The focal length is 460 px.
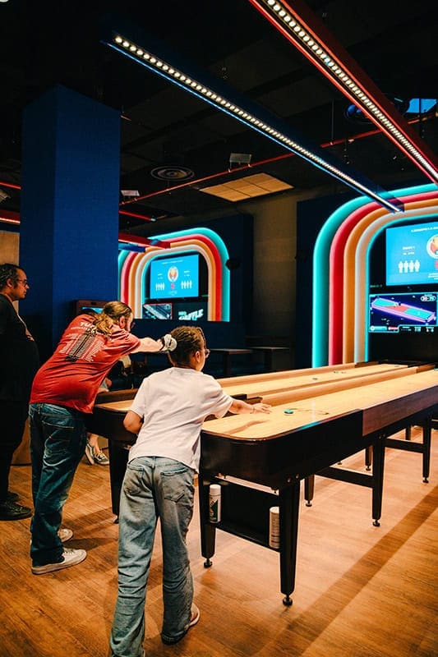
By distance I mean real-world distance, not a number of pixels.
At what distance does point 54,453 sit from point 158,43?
8.32 feet

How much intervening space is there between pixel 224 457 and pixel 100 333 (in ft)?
3.46

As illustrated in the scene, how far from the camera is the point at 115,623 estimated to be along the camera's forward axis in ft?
5.58

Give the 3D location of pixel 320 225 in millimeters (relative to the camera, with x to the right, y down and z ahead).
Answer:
(1650, -1684, 7480)

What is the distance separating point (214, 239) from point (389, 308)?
3.93m

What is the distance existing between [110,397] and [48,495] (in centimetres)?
64

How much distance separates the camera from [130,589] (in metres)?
1.70

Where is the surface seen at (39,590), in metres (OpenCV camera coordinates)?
(-0.91, 1.32, 2.30)

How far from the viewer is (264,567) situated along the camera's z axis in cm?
257

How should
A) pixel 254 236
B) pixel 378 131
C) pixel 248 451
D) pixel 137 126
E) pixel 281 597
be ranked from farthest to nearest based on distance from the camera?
pixel 254 236 > pixel 137 126 > pixel 378 131 > pixel 281 597 > pixel 248 451

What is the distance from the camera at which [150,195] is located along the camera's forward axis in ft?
23.7

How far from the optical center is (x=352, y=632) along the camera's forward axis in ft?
6.53

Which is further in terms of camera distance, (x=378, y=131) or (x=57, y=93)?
(x=378, y=131)

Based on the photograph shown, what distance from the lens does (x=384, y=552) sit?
9.04 ft

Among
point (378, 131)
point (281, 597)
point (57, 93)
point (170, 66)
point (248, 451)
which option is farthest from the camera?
point (378, 131)

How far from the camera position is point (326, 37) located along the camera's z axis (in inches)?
106

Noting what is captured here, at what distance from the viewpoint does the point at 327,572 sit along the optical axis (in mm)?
2508

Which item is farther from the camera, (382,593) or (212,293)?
(212,293)

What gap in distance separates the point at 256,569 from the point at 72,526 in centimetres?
131

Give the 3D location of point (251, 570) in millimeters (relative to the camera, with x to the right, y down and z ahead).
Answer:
(182, 1342, 2541)

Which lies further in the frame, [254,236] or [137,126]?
[254,236]

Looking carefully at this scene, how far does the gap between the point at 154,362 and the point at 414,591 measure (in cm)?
511

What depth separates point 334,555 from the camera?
106 inches
